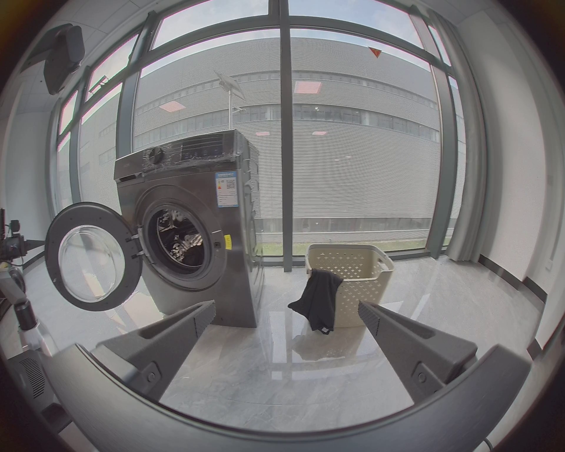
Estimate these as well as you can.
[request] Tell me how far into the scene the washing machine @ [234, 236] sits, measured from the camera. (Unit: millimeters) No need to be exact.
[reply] 502
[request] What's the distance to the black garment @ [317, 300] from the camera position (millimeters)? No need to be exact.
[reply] 547
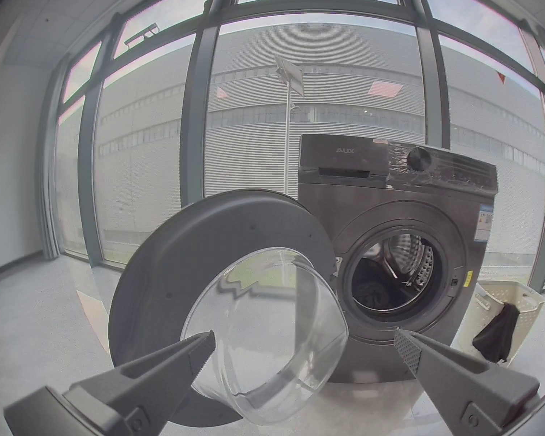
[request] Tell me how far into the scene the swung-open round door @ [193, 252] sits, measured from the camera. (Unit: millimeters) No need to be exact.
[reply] 202
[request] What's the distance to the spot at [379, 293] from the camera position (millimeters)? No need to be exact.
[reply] 573
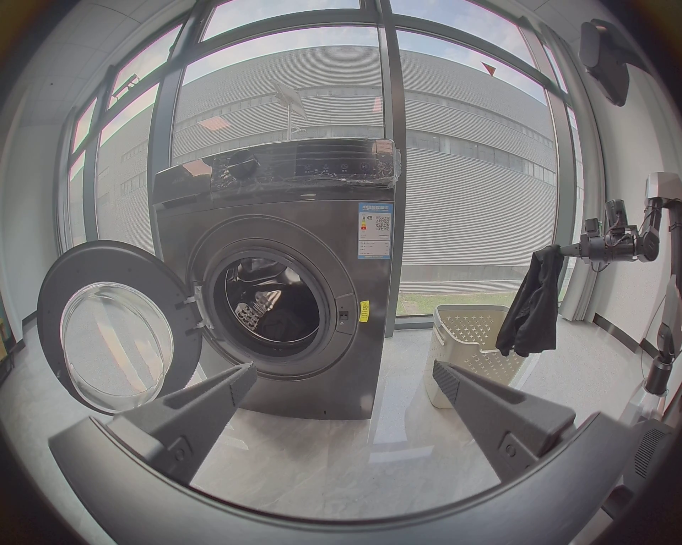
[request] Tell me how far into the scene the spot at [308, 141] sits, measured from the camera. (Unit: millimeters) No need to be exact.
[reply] 308
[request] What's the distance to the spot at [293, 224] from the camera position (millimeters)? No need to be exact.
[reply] 356
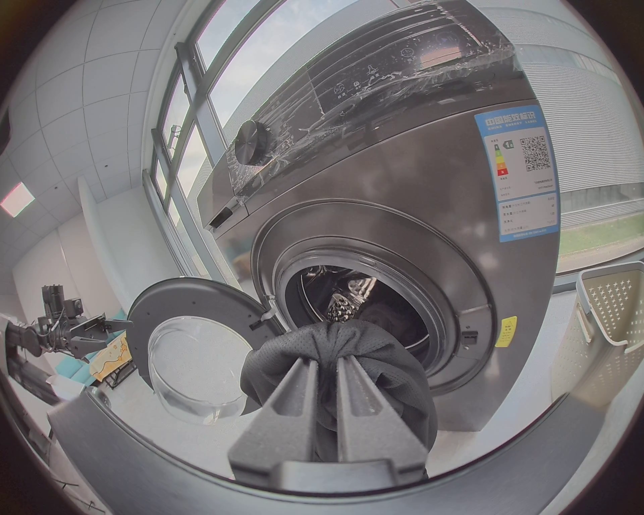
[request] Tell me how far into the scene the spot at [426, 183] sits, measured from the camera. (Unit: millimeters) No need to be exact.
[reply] 131
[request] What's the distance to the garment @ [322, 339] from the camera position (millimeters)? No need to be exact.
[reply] 74
